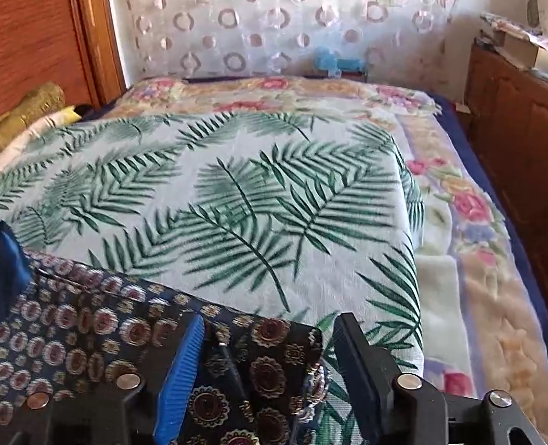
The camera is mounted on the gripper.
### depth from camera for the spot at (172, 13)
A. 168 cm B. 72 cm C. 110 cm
A

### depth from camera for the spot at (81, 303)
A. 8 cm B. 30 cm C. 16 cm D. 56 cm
C

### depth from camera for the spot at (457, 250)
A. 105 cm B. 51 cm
B

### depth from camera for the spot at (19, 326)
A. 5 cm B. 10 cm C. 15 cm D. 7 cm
C

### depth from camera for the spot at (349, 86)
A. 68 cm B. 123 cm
B

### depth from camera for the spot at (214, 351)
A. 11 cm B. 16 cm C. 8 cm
A

